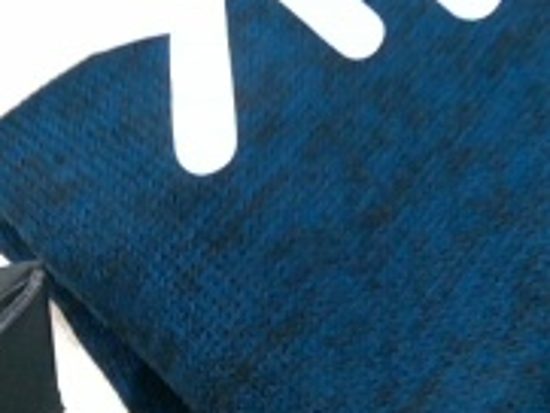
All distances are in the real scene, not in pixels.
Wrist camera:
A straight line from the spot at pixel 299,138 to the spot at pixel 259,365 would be 5.2 cm long.
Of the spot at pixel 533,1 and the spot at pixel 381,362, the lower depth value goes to the spot at pixel 381,362.
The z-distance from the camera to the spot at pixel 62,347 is 11.5 cm.
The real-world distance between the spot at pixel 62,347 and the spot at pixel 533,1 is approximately 12.8 cm.
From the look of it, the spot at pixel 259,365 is 9.9 cm from the camera.
